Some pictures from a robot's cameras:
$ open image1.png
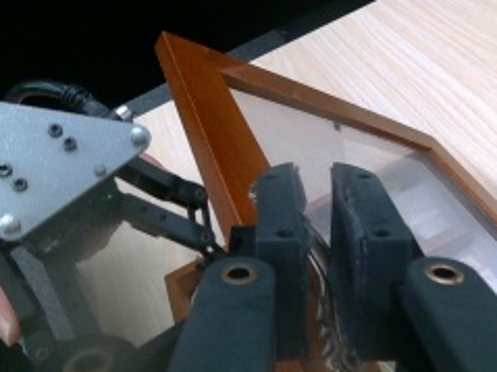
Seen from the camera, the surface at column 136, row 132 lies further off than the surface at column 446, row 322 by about 10.8 cm.
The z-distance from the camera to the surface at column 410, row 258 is 7.8 cm.
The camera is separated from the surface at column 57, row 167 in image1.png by 15.8 cm.
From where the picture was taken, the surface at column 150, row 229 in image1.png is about 22.6 cm away.
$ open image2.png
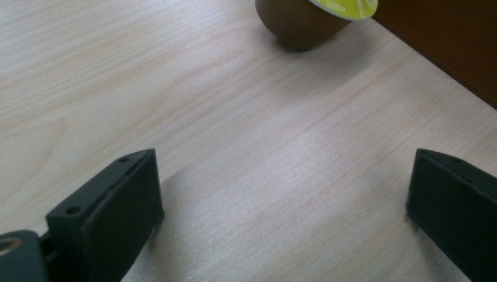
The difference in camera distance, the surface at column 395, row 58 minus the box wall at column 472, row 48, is 2.1 cm.
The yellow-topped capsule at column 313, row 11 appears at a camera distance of 10.4 cm.
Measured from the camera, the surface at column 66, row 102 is 12.6 cm away.
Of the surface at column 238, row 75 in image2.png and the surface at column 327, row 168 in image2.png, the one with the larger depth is the surface at column 238, row 75 in image2.png.
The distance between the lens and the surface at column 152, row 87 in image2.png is 12.9 cm.
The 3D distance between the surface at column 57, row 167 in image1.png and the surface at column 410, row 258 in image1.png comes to 12.5 cm.
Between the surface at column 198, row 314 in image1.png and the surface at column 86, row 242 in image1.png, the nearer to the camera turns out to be the surface at column 198, row 314 in image1.png.
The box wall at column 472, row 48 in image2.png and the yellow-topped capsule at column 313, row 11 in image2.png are 6.9 cm apart.
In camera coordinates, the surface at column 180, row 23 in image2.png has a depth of 14.7 cm.
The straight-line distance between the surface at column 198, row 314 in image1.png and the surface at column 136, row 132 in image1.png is 11.6 cm.
